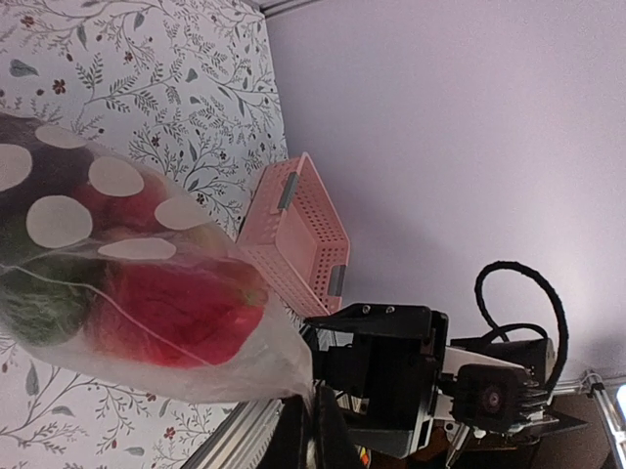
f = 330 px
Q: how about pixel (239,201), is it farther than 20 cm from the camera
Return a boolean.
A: True
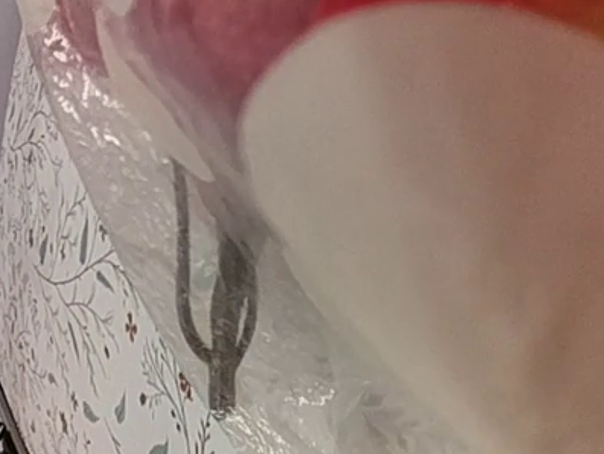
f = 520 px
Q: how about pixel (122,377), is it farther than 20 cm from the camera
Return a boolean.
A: True
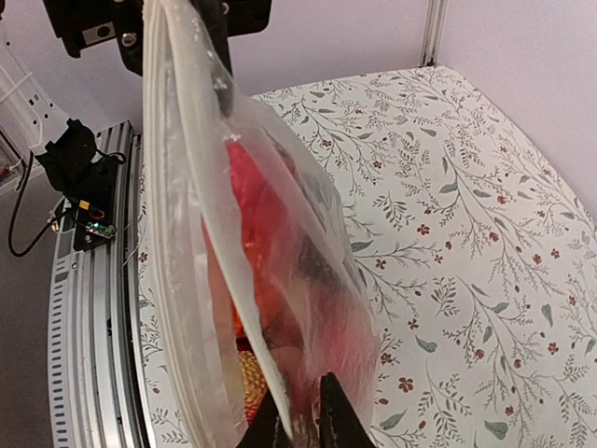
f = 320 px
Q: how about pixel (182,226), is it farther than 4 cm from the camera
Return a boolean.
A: True
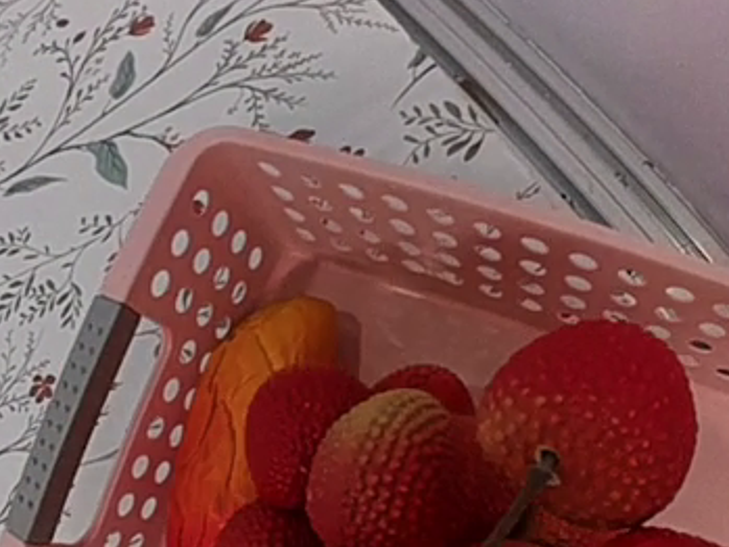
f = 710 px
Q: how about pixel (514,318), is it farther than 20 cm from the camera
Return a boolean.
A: True
